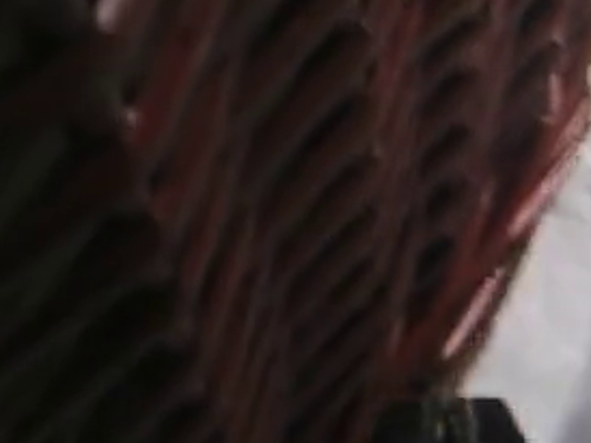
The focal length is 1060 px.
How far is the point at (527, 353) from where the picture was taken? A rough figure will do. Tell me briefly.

Looks like 25 cm.

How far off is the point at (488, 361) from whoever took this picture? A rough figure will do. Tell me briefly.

Looks like 25 cm.

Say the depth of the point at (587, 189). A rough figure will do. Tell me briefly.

Depth: 28 cm.

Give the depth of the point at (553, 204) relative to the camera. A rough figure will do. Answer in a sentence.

The depth is 27 cm.

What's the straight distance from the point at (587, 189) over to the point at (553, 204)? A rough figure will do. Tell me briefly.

Approximately 1 cm.

